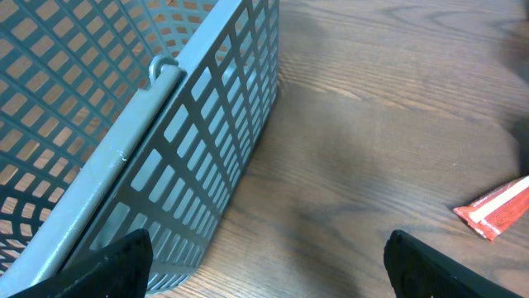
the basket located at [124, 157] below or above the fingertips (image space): above
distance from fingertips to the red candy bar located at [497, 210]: 393 mm
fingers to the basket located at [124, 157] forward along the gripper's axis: 33 mm
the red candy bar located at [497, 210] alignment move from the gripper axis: right 299 mm, then down 151 mm
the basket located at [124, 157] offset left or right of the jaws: left 62 mm
